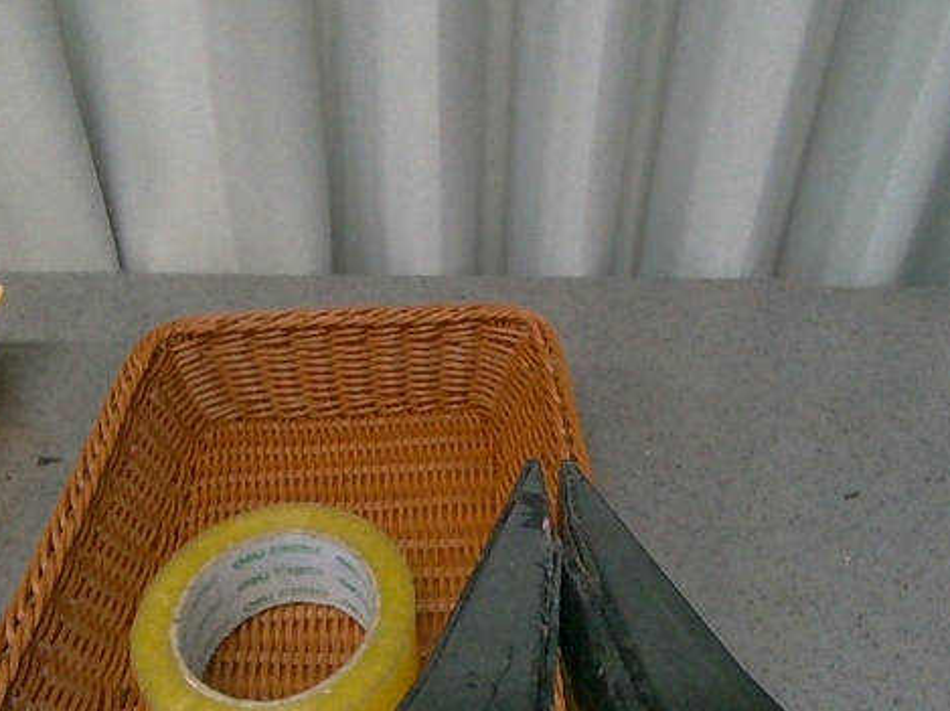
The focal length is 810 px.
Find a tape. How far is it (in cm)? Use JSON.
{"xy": [274, 554], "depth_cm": 35.7}
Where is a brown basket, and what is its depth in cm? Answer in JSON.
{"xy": [402, 416], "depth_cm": 49.2}
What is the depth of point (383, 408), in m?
0.49
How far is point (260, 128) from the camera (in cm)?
59.1
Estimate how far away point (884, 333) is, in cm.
59.9
